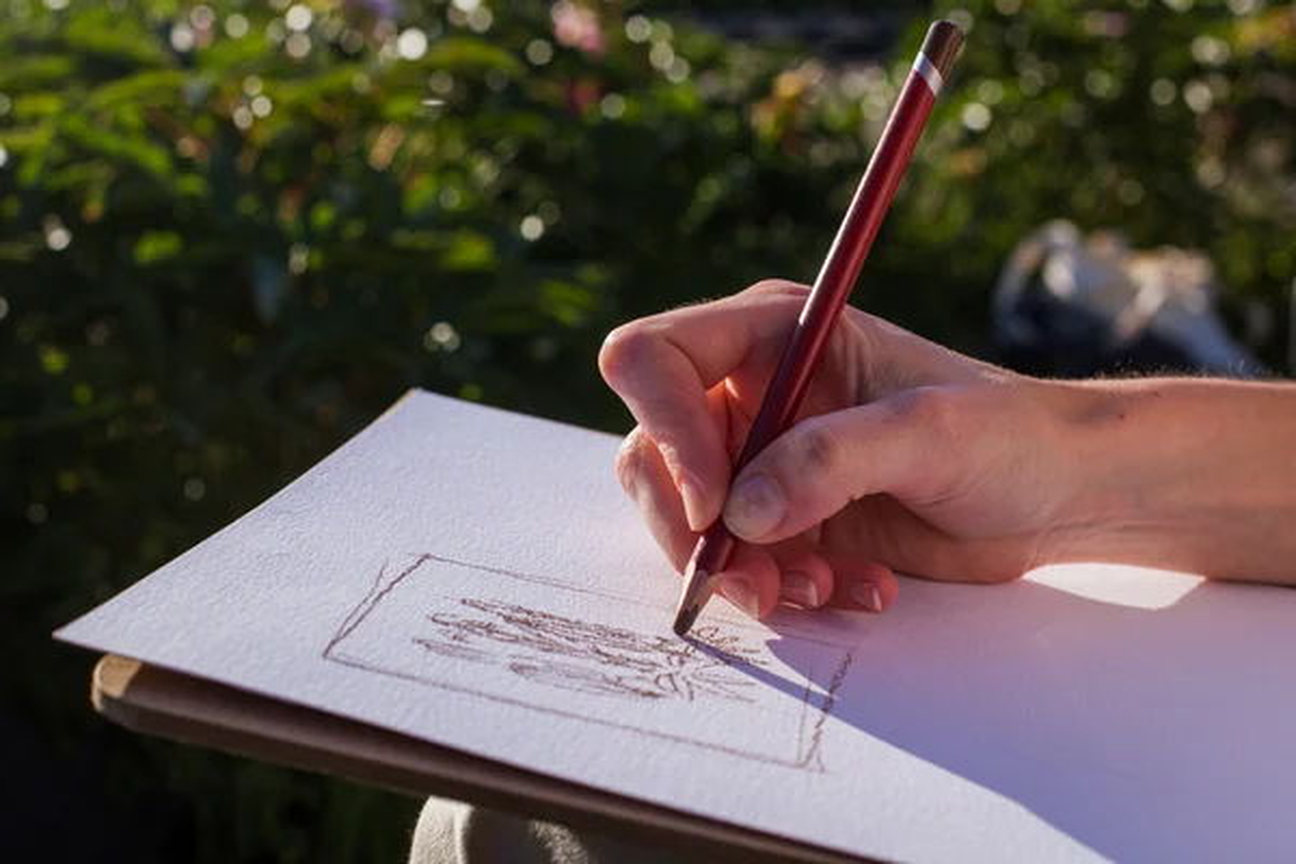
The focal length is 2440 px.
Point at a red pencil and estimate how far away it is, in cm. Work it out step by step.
Position in the image: (830, 294)
Edge pixels: (679, 631), (951, 27)
Size in the image = √((951 − 679)² + (631 − 27)²) = 662 px
Physical size ≈ 16.5 cm
Distance from the camera = focal length × physical size ÷ size in the image = 2440 × 16.5 ÷ 662 = 60.8 cm
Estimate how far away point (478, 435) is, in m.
0.690
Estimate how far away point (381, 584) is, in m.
0.578
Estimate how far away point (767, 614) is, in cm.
60.8
